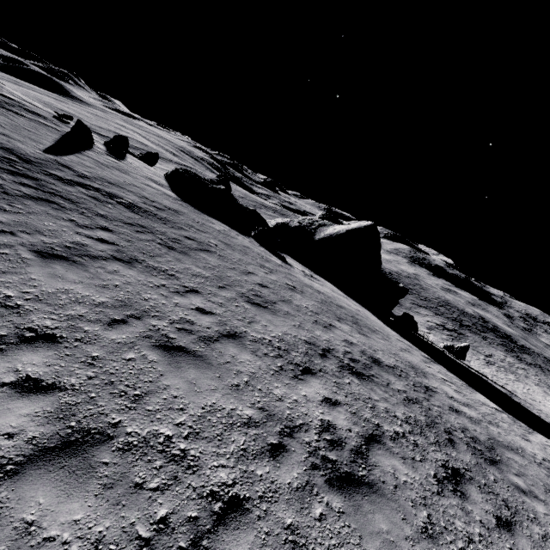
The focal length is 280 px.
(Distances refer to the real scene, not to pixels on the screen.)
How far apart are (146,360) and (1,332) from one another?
227 centimetres

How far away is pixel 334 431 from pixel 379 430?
4.97 ft

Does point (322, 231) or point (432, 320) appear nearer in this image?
point (322, 231)

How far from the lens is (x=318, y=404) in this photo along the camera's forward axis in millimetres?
6461

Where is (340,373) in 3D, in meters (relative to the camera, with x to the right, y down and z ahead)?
(1.97, 2.95, 8.24)

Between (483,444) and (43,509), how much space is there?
1066cm

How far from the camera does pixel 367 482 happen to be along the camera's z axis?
5086mm

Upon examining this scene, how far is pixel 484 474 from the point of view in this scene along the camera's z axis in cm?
698

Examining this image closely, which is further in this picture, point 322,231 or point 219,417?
point 322,231

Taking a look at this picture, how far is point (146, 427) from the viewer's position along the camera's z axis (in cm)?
417

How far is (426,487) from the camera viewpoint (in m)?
5.66

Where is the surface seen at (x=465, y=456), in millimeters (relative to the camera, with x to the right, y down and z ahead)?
(5064, 4836, 7316)

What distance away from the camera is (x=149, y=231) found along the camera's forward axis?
1119cm

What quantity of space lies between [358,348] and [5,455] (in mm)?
9710

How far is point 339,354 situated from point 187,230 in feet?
29.8

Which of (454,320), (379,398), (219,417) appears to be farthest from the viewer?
(454,320)

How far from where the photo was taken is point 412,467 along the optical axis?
6.01 meters

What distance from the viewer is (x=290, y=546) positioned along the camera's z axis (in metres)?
3.64

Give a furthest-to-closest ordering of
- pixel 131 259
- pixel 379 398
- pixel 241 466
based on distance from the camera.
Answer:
pixel 131 259
pixel 379 398
pixel 241 466

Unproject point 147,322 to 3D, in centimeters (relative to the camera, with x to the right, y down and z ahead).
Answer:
(-291, 109, 628)

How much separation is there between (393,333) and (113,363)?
15.3m

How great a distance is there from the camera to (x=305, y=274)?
18.1 metres

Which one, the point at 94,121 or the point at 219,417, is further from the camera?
the point at 94,121
